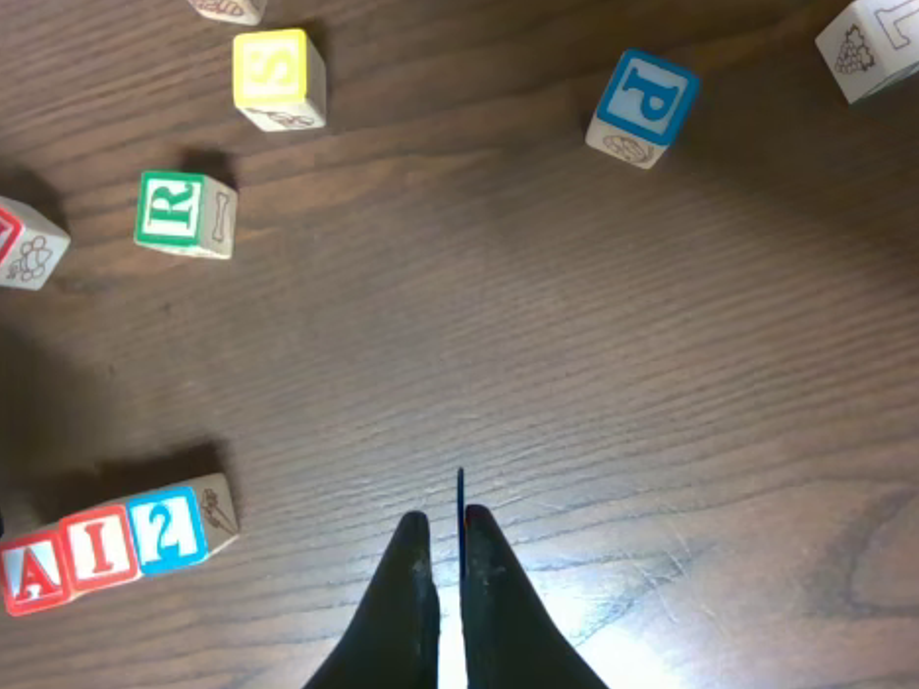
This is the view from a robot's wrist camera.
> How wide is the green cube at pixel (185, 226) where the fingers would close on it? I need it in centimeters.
roughly 3.9 cm
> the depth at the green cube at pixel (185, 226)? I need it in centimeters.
roughly 25.2 cm
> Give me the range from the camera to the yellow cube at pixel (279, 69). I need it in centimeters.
roughly 25.0 cm
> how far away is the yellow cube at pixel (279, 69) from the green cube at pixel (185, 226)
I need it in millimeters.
roughly 72 mm
